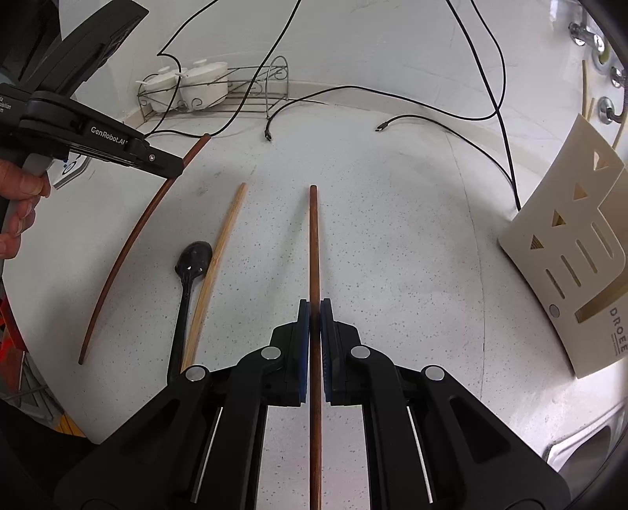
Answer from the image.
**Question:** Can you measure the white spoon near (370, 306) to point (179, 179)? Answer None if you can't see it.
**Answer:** None

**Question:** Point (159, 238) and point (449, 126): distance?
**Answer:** ~46.7 centimeters

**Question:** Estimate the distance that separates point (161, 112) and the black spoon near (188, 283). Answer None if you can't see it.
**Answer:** ~41.7 centimeters

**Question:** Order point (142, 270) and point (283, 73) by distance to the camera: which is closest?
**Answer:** point (142, 270)

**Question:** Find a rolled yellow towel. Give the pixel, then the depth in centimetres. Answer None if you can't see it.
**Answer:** None

